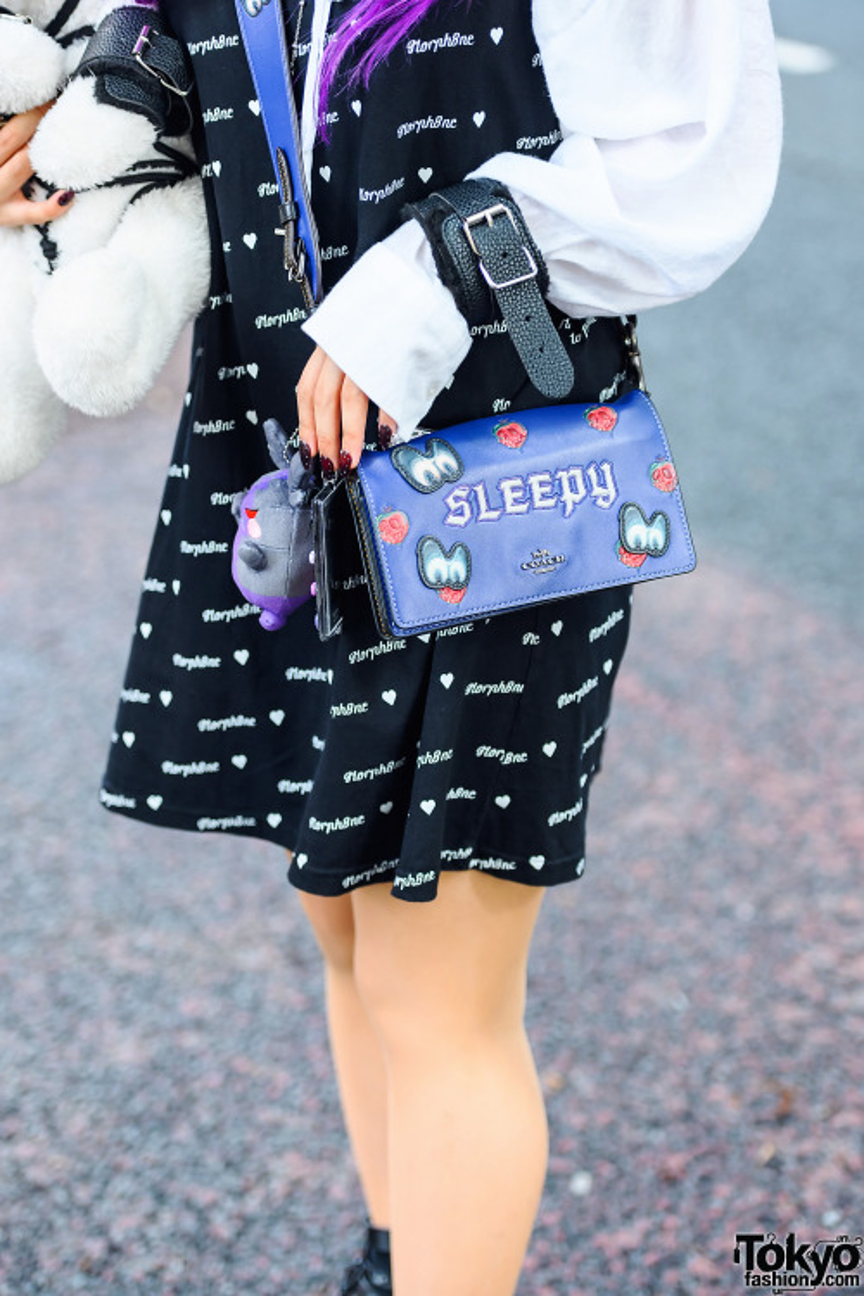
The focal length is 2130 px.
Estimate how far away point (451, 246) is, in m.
1.219
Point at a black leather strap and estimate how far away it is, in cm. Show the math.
Position in the image: (496, 273)
Edge pixels: (448, 189), (567, 394)
Size in the image = √((567 - 448)² + (394 - 189)²) = 237 px
Actual size ≈ 13.7 cm
Distance from the camera = focal length × actual size / size in the image = 2130 × 13.7 / 237 = 123.1 cm
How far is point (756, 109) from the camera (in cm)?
125.5
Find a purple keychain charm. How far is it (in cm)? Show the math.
Position in the image: (275, 536)
Edge pixels: (272, 629), (279, 424)
Size in the image = √((279 - 272)² + (629 - 424)²) = 205 px
Actual size ≈ 12.7 cm
Distance from the camera = focal length × actual size / size in the image = 2130 × 12.7 / 205 = 132.0 cm
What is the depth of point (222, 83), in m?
1.321
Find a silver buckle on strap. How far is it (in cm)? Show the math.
Position in the image: (477, 253)
Edge pixels: (479, 211), (515, 285)
Size in the image = √((515 - 479)² + (285 - 211)²) = 82 px
Actual size ≈ 4.7 cm
Distance from the camera = focal length × actual size / size in the image = 2130 × 4.7 / 82 = 122.1 cm
